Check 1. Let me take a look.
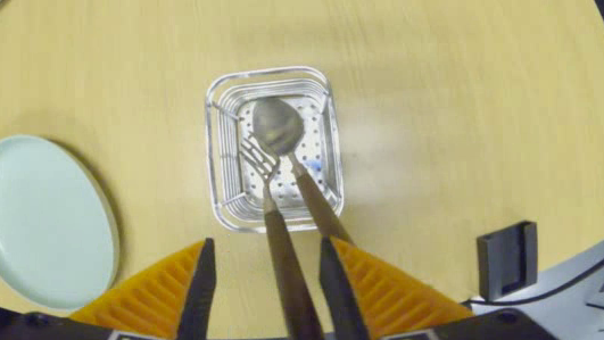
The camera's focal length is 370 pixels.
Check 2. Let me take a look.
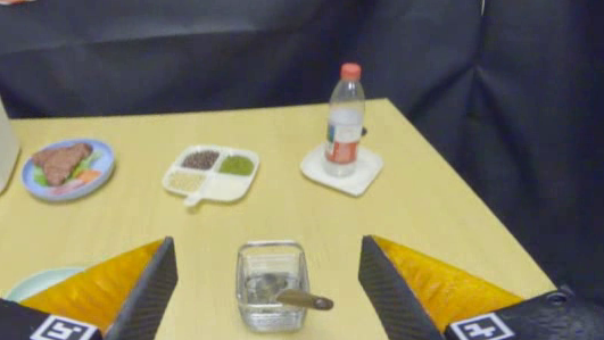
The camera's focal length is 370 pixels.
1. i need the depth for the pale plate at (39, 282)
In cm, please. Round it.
37 cm
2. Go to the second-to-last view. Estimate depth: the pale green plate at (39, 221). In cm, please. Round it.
30 cm
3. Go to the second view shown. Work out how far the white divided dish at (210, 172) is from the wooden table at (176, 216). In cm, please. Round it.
12 cm
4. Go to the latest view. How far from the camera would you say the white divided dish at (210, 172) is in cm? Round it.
65 cm
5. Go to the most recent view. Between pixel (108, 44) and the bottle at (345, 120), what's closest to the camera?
the bottle at (345, 120)
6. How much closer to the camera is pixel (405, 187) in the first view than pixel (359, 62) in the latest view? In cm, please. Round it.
72 cm
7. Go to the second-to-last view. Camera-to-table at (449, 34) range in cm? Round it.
29 cm
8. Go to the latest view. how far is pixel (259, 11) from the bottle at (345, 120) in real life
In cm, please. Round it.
50 cm
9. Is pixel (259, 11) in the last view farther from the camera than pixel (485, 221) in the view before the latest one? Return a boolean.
true
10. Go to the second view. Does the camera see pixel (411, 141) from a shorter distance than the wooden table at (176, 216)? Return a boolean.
false
